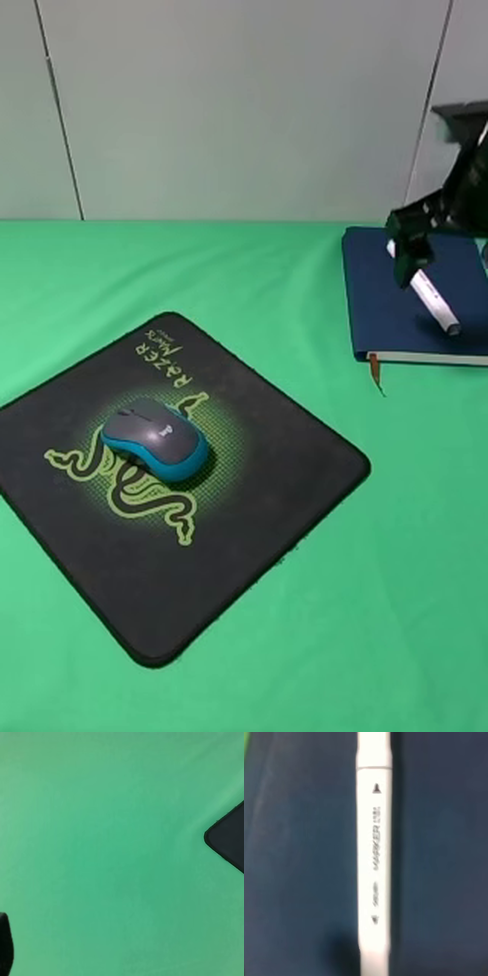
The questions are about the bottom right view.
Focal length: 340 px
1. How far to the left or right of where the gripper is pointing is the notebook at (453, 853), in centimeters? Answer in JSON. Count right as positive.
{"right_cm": 5.0}
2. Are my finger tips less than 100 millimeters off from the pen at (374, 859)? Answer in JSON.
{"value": true}
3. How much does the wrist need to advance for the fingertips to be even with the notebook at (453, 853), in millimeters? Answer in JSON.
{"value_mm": 69}
